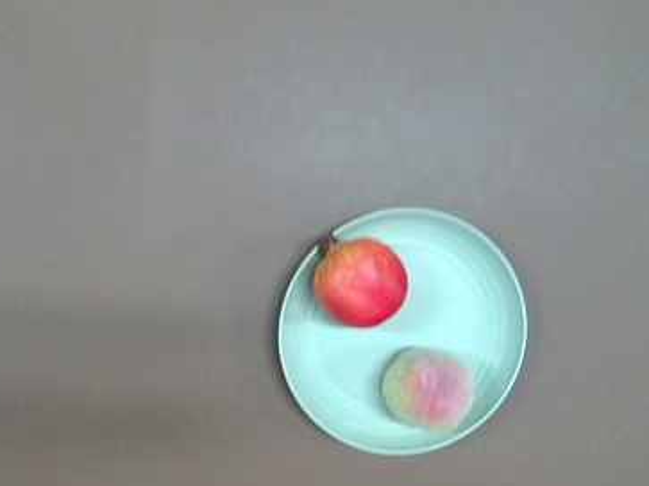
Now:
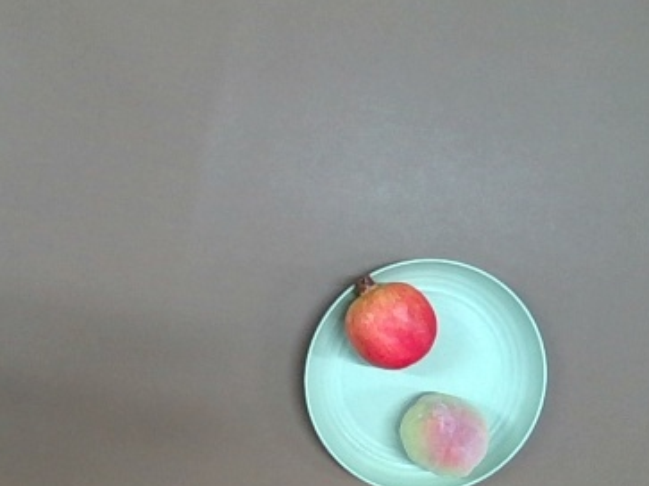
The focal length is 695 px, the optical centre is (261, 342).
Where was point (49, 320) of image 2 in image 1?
[10, 318]
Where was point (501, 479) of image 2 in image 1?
[492, 428]
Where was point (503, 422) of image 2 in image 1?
[487, 370]
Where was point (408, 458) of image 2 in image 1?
[394, 416]
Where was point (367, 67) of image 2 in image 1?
[307, 16]
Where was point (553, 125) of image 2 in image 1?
[506, 56]
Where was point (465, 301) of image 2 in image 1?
[435, 249]
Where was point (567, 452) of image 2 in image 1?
[556, 393]
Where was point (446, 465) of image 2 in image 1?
[432, 420]
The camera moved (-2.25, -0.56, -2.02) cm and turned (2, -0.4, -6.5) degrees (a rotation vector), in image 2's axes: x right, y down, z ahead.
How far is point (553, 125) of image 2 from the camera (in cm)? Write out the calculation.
In image 1: (506, 56)
Lens distortion: small
With the camera's turn undone = (506, 56) rotated by (-2, 0.4, 6.5) degrees = (537, 113)
Shift in x = 537 - 553 = -16 px
Pixels from centre = 537 - 261 = 276 px
Depth = (focal length * move right - pixels from centre * move ahead) / shift = (695 * (-2.25) - 276 * (-2.02)) / (-16) = (-1563.75 - (-557.52)) / (-16) = -1006.23 / (-16) = 62.9 cm
